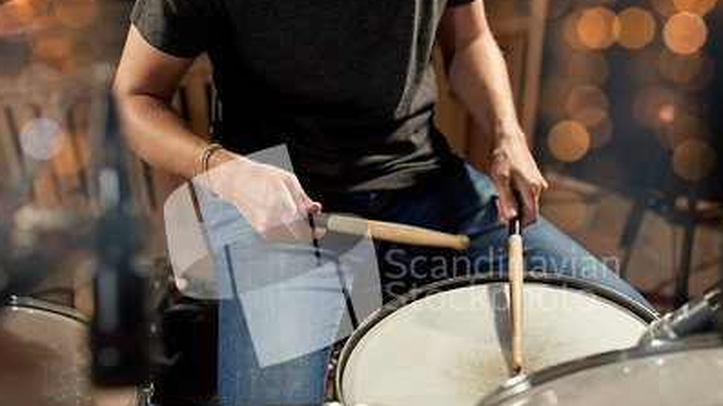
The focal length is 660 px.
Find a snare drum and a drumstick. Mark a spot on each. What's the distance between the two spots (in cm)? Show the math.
Snare drum: pixel (474, 346), depth ~ 69.9 cm
Drumstick: pixel (516, 292), depth ~ 71.7 cm
Offset in the image plane ~ 7.5 cm
Depth offset = 71.7 - 69.9 = 1.8 cm
Straight-line distance = sqrt(offset in the image plane**2 + depth offset**2) = sqrt(7.5**2 + 1.8**2) = 7.7 cm
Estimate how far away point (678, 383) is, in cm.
48.2
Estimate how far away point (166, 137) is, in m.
0.827
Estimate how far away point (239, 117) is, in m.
0.943
